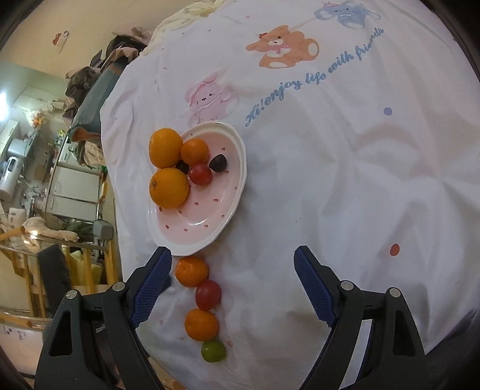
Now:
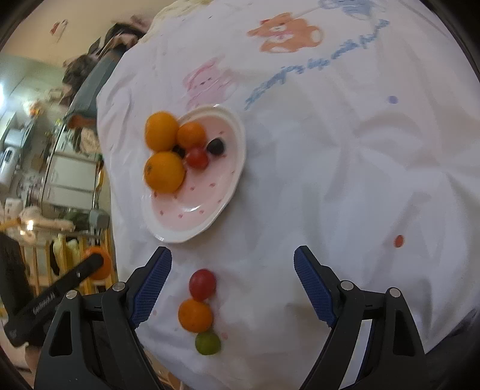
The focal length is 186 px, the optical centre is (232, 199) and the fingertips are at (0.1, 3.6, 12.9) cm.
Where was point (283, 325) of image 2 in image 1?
[285, 332]
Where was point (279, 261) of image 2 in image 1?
[280, 272]
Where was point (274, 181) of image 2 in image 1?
[275, 196]
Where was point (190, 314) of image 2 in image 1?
[196, 323]
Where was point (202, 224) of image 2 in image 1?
[207, 238]
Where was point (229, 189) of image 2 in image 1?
[233, 204]
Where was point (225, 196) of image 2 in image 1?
[228, 211]
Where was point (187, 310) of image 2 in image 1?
[193, 319]
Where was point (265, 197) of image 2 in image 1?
[267, 211]
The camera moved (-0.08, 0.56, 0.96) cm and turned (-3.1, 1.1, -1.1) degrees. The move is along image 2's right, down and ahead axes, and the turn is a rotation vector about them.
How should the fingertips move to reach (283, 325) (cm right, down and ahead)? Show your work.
Match in image 1: (285, 332)
Lens distortion: too large to triangulate
Estimated depth ≈ 13.2 cm
Right of the camera ≈ 4.5 cm
Down from the camera ≈ 11.2 cm
From the fingertips = (right, down, depth) - fingertips = (4.5, 11.2, 13.2) - (0.1, 3.6, 12.9) = (4.4, 7.6, 0.3) cm
Is that point where the fingertips would close? no
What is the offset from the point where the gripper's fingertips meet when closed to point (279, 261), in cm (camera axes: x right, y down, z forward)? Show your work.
Match in image 1: (280, 272)
Lens distortion: small
Corrected for the turn = (280, 272) rotated by (3.1, -1.1, 1.1) degrees = (274, 261)
Shift in x = 274 - 279 = -5 px, too small to triangulate
Estimated depth ≈ 16.0 cm
Right of the camera ≈ 4.3 cm
Down from the camera ≈ 5.7 cm
From the fingertips = (right, down, depth) - fingertips = (4.3, 5.7, 16.0) - (0.1, 3.6, 12.9) = (4.2, 2.1, 3.1) cm
Is that point where the fingertips would close? no
